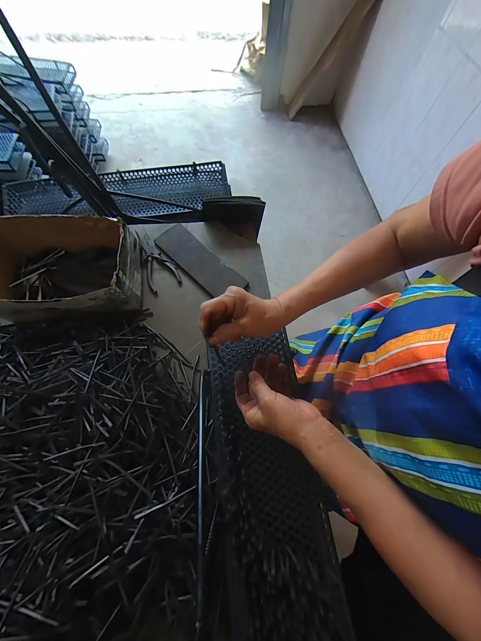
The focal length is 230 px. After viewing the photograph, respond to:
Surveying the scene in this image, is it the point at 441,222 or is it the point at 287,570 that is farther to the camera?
the point at 287,570

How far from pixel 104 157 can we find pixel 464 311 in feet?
6.611

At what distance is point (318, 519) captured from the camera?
0.313 meters

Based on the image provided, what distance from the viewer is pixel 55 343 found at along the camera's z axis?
1.385 feet

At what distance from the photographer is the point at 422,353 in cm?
20.8

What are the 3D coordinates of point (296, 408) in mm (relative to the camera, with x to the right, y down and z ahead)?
(70, 111, 294)

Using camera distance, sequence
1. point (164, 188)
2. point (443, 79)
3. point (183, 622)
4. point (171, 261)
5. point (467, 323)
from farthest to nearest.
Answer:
point (443, 79) > point (164, 188) > point (171, 261) > point (183, 622) > point (467, 323)

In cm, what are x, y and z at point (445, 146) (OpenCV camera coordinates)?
(80.4, -68.1, 91.3)

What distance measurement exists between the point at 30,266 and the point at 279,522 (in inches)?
26.87

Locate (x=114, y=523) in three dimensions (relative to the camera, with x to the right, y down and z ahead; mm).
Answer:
(-174, 279, 321)

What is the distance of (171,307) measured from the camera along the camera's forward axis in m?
0.527

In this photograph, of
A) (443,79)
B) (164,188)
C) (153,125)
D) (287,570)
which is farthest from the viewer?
(153,125)

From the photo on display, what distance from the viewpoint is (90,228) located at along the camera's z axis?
0.483 meters

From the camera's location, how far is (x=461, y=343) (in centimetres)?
17.8

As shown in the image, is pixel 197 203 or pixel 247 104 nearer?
pixel 197 203

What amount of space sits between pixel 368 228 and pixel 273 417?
54.64 inches

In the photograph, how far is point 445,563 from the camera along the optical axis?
0.704ft

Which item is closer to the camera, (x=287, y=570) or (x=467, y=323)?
(x=467, y=323)

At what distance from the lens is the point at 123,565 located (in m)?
0.308

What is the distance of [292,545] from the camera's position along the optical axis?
0.304 metres

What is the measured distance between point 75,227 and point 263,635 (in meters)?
0.684

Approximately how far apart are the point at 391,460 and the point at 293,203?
148.1 centimetres

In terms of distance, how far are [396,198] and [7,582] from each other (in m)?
1.679
